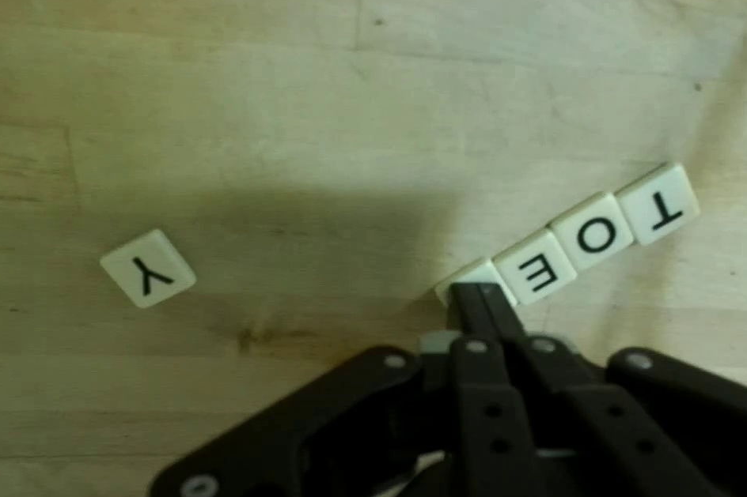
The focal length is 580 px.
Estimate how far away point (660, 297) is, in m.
0.182
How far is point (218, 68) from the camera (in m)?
0.138
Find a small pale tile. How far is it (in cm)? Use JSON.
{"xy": [657, 199], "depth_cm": 16.0}
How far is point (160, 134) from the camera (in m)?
0.145
